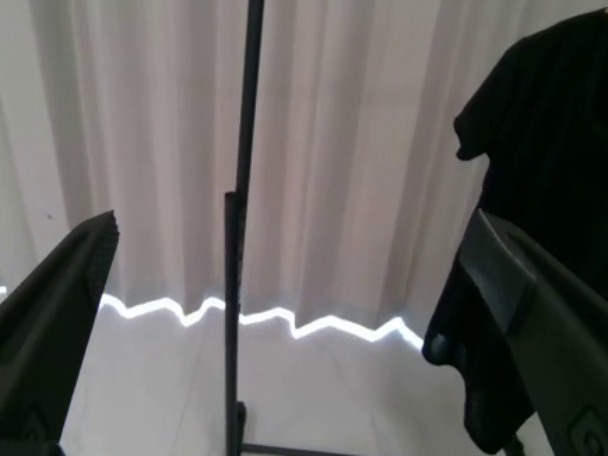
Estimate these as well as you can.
Seen from the camera, the surface at (440, 220) lies at a depth of one hundred thirty centimetres.
The camera sees the surface at (341, 45) at a depth of one hundred twelve centimetres.
Along the optical axis, the surface at (162, 281) is offset behind the surface at (582, 266) by seventy-eight centimetres.
Looking through the camera, the surface at (600, 211) is about sixty-eight centimetres away.
From where the picture was taken, the surface at (199, 86) is about one hundred nineteen centimetres away.
